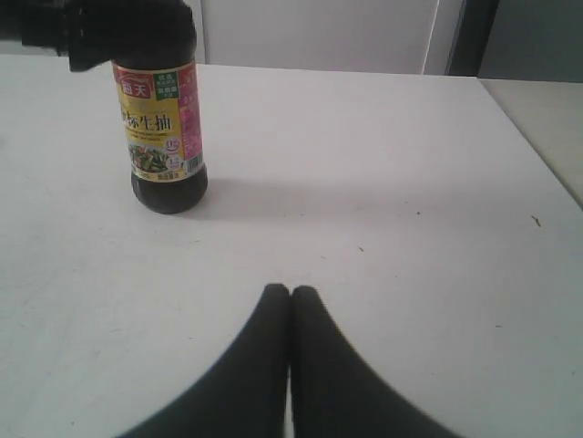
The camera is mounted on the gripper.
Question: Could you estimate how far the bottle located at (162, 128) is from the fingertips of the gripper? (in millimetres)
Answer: 258 mm

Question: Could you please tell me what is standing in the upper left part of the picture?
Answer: A dark bottle with a label

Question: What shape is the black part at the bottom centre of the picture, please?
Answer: It is wide at the bottom and tapers upwards to a narrow, blunt tip.

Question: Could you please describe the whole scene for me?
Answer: A mostly bare white surface fills the view, with a dark bottle bearing a red and yellow label standing at the upper left. A black object reaches in from the top left corner, and a black part of the gripper rises from the bottom edge.

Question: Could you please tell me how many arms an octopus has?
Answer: An octopus has eight arms.

